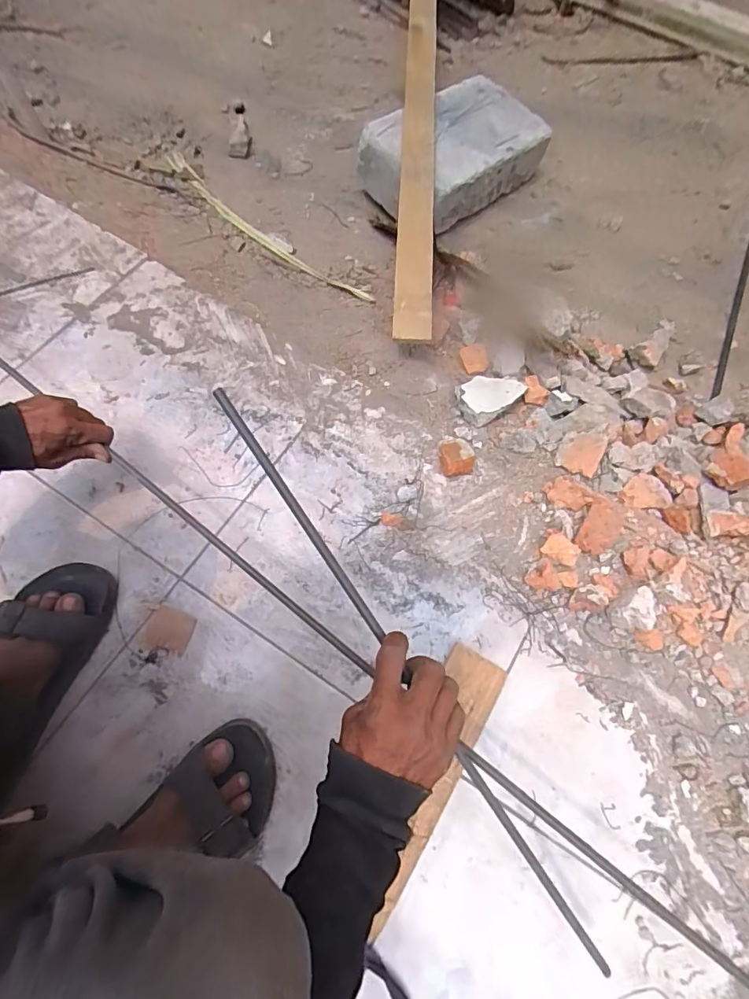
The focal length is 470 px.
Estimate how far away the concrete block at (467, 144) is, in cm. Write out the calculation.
Opposite edges: (370, 198), (526, 105)
Real span ≈ 34.0 cm
Apparent span = sqrt((526 - 370)^2 + (198 - 105)^2) = 182 px
Depth = focal length * real span / apparent span = 470 * 34.0 / 182 = 87.8 cm
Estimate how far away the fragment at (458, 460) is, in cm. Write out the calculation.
Opposite edges: (453, 438), (453, 478)
Real span ≈ 5.5 cm
Apparent span = 478 - 438 = 40 px
Depth = focal length * real span / apparent span = 470 * 5.5 / 40 = 64.6 cm
